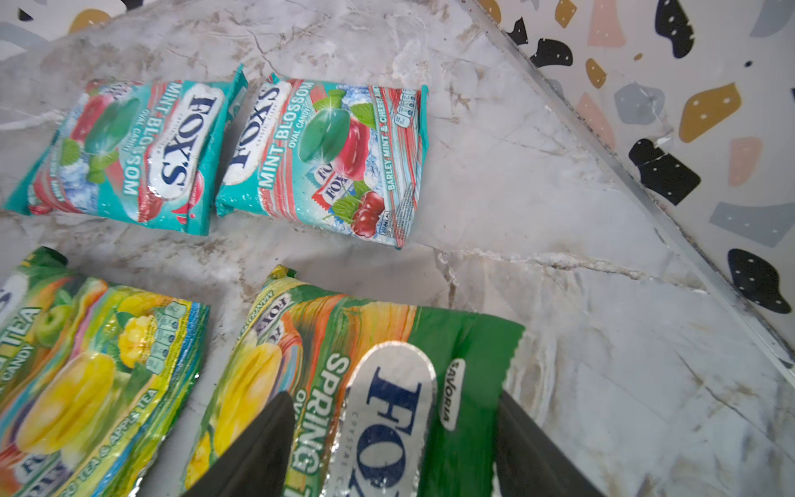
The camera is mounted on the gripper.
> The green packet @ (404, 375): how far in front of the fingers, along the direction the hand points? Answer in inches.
0.2
